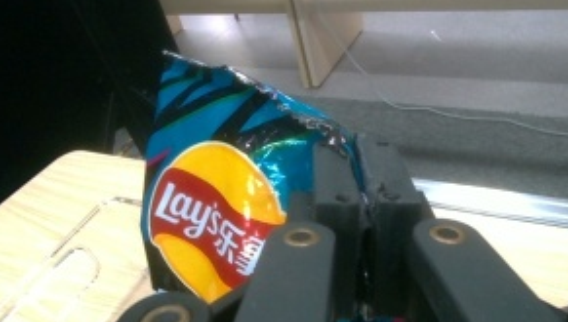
pixel <96, 233> camera depth (millimetres) = 405
depth order pixel <0, 211> vs pixel <141, 266> - farther = pixel <0, 211>
pixel <393, 168> depth from viewpoint (millimetres) = 92
pixel <486, 8> distance from viewpoint (millimetres) = 1231
Euclidean distance pixel <486, 8> to pixel <141, 266> (millimetres) = 1266
distance from camera to pixel <315, 34> (millimetres) = 1605
camera range to pixel <233, 34> (millimetres) = 2335
